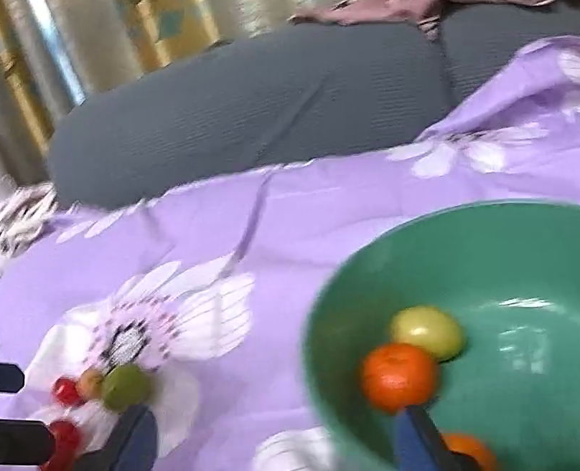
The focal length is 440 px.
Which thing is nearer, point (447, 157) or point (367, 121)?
point (447, 157)

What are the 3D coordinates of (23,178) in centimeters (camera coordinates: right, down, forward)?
(-88.4, -22.2, 127.8)

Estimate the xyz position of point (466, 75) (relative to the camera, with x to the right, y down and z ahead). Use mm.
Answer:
(259, -244, 587)

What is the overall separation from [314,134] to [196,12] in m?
0.642

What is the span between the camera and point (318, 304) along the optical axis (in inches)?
8.84

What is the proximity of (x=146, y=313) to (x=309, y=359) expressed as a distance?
220mm

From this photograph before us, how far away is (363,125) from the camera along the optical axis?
2.136 ft

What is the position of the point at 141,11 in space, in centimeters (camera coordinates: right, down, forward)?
(-37.3, -59.2, 99.1)

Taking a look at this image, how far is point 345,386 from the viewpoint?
8.77 inches

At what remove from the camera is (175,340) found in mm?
340

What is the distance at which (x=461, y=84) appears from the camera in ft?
1.958

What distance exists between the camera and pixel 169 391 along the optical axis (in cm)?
30.1

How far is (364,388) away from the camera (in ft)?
0.757

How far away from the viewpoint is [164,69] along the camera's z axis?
2.559ft

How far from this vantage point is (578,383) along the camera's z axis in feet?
0.661

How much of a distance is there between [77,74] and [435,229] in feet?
3.788

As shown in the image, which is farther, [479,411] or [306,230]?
[306,230]

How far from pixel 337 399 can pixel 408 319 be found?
7.7 centimetres

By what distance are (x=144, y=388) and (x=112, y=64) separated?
107.8 cm

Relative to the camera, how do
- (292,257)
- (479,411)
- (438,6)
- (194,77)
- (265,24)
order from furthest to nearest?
1. (265,24)
2. (194,77)
3. (438,6)
4. (292,257)
5. (479,411)

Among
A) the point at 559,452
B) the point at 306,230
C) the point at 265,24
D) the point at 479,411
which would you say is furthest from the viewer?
the point at 265,24

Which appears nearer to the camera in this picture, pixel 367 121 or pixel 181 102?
pixel 367 121

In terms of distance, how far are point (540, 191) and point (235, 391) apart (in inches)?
12.49
